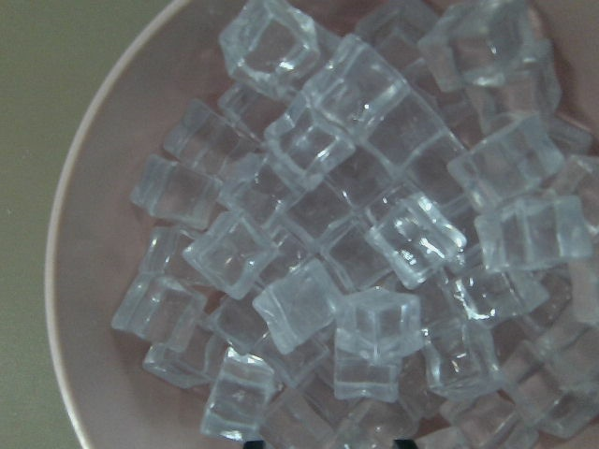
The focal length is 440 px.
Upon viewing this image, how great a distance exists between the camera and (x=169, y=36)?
0.455 feet

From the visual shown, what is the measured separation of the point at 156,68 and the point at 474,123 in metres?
0.109

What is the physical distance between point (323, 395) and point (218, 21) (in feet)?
0.450

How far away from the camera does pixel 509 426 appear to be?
0.155 metres

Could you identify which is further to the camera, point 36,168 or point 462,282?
point 36,168

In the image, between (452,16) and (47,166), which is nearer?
(452,16)

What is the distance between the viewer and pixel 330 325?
15.8cm

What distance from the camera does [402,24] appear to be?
144mm

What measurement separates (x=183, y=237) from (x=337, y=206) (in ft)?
0.189

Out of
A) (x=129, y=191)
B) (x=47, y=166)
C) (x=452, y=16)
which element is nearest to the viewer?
(x=452, y=16)

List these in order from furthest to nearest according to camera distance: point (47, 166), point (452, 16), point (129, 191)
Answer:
1. point (47, 166)
2. point (129, 191)
3. point (452, 16)

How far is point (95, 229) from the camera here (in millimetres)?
146

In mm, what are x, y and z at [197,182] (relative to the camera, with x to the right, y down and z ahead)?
(-37, -16, 159)

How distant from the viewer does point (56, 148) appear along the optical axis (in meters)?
0.251

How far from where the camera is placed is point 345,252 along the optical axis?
0.162 metres

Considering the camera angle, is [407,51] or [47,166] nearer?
[407,51]

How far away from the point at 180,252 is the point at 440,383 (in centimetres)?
10.5

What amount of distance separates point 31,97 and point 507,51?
255mm

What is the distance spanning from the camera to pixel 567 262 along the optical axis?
14.6 cm

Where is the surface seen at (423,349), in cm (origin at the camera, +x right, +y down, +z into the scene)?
(4.5, 4.5, 15.9)

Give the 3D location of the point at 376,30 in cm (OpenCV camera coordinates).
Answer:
(2.6, -6.6, 14.6)

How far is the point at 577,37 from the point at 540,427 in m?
0.130

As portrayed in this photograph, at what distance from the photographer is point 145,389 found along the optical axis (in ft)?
0.508
